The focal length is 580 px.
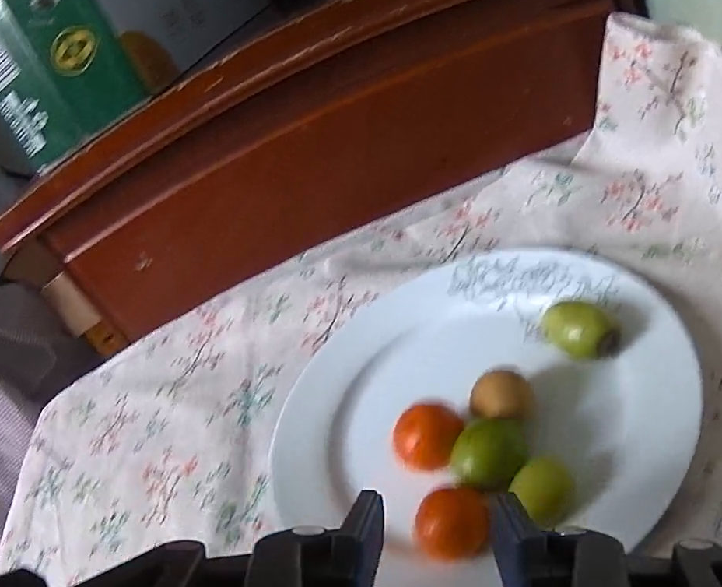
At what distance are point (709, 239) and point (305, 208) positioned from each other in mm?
259

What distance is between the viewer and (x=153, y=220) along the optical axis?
0.395 meters

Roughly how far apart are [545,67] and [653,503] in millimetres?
274

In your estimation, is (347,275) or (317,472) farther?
(347,275)

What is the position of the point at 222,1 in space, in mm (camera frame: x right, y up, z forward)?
(-126, 258, 456)

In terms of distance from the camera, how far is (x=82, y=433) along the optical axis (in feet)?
1.403

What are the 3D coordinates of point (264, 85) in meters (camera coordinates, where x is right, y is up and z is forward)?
(-0.059, 0.124, 0.328)

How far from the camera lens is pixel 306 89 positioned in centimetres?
34.4

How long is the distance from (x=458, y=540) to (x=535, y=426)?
6.7 centimetres

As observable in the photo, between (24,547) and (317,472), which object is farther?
(24,547)

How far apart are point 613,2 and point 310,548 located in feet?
1.172

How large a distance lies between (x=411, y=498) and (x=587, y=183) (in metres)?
0.222

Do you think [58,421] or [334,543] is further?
[58,421]

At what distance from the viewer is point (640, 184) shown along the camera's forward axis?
0.325 meters

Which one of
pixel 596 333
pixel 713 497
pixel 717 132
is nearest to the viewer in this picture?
pixel 713 497

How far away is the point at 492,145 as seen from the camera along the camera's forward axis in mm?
373

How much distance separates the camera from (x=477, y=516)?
0.643ft

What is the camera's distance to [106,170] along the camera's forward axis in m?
0.354

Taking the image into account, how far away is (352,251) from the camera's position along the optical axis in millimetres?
403

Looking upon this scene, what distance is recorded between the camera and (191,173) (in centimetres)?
37.5

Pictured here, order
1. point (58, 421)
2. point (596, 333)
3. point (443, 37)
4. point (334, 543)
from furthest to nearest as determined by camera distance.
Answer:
point (58, 421), point (443, 37), point (596, 333), point (334, 543)

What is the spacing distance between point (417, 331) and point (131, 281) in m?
0.240

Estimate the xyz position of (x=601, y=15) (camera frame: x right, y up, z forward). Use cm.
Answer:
(14.4, 18.1, 31.5)
